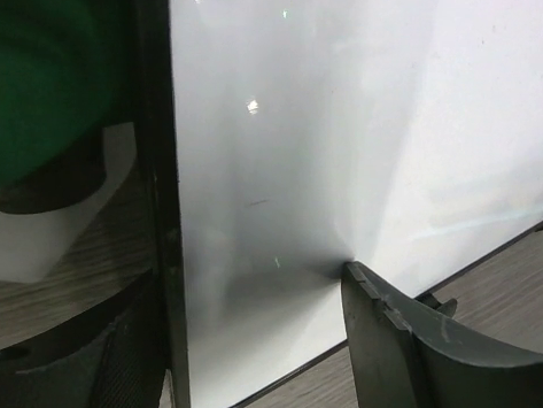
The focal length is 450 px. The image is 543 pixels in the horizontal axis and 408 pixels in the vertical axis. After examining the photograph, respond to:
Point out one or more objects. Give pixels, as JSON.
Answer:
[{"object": "green shirt", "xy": [8, 84]}]

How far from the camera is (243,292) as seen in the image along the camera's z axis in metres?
0.129

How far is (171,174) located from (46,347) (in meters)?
0.040

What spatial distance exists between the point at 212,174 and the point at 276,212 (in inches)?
0.98

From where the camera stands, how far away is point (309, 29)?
0.312 feet

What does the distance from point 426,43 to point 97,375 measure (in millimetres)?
108

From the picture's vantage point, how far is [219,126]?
9.5cm

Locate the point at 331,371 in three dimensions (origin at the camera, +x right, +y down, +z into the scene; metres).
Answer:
(0.031, 0.086, 0.230)

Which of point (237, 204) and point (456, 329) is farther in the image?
point (237, 204)

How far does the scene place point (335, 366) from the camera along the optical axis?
9.12 inches

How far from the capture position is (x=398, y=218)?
0.514 ft

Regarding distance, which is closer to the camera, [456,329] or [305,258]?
[456,329]

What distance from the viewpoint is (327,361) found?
9.02 inches

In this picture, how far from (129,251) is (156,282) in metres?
0.065

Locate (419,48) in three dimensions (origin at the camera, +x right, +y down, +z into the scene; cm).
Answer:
(3.8, -4.0, 11.7)

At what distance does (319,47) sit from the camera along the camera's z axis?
3.90 inches

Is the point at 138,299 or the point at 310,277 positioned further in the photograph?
the point at 310,277

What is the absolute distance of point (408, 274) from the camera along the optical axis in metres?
0.186
